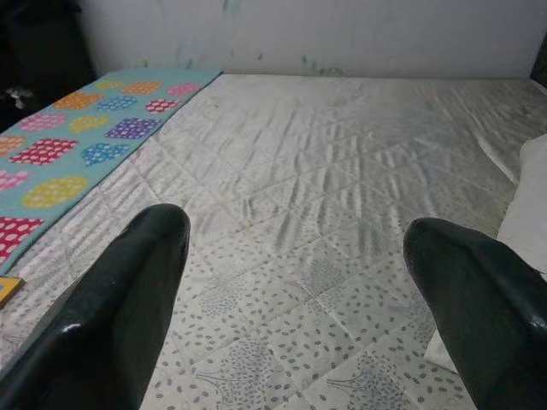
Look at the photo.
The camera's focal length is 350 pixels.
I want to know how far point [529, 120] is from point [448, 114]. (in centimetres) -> My estimate is 20.9 centimetres.
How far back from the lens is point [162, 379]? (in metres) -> It's roughly 0.413 metres from the lens.
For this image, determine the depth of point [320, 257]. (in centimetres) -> It's 56.3 centimetres away.
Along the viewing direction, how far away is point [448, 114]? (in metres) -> Point [448, 114] sits about 1.027 metres away.
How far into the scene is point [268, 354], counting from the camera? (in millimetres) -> I'd estimate 432 millimetres.
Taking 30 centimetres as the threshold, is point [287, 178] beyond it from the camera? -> yes
